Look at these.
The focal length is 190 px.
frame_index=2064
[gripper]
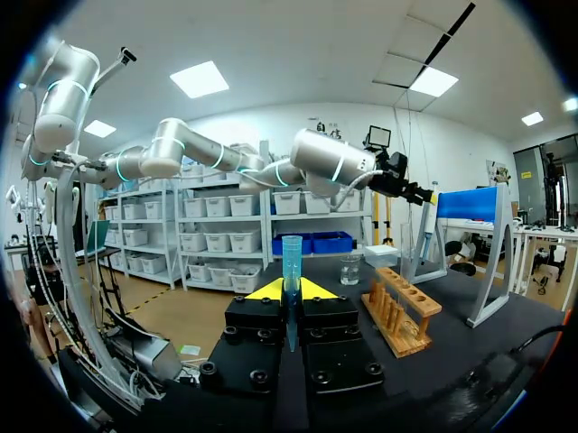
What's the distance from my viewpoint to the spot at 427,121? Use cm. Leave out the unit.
245

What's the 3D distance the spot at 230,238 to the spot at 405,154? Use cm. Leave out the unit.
274

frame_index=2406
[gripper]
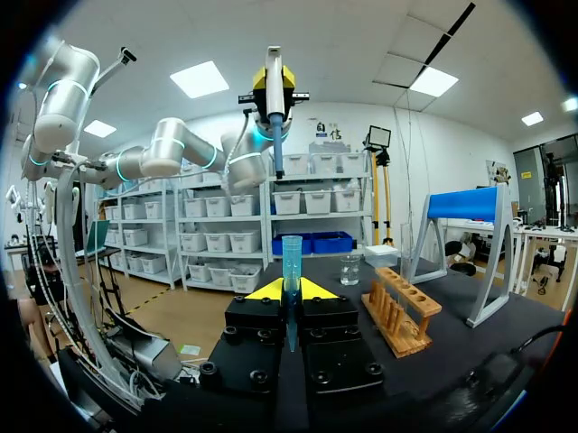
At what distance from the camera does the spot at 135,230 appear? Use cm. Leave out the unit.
226

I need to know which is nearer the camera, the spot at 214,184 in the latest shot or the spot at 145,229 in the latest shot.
spot at 214,184 in the latest shot

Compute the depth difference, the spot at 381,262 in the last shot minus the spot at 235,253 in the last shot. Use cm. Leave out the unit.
-141

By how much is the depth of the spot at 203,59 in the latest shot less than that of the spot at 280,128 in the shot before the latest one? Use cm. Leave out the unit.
117

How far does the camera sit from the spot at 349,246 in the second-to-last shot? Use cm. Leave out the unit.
191

